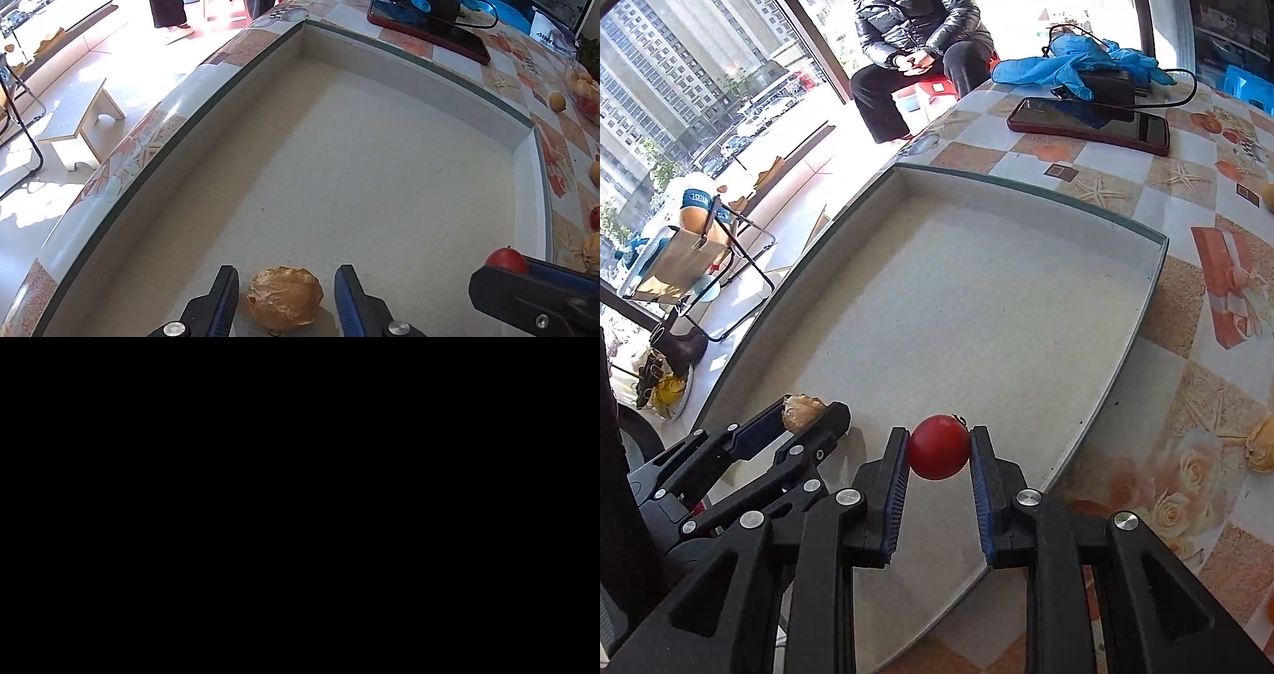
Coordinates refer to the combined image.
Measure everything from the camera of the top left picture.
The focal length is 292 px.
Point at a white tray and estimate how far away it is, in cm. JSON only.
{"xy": [411, 65], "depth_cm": 19.3}
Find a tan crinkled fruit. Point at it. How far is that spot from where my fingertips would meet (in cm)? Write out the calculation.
Where the fingertips would meet: at (285, 276), depth ~ 13.1 cm
Tan crinkled fruit: at (285, 296), depth ~ 10.9 cm
Ahead = object depth - fingertip depth = 10.9 - 13.1 = -2.2 cm
Right of the fingertips ~ 0.0 cm
Down from the fingertips ~ 0.3 cm
Straight-line distance = sqrt(ahead**2 + right**2 + down**2) = sqrt((-2.2)**2 + 0.0**2 + 0.3**2) = 2.2 cm
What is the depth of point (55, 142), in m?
0.706
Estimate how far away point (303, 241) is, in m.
0.144
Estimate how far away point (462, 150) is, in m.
0.184
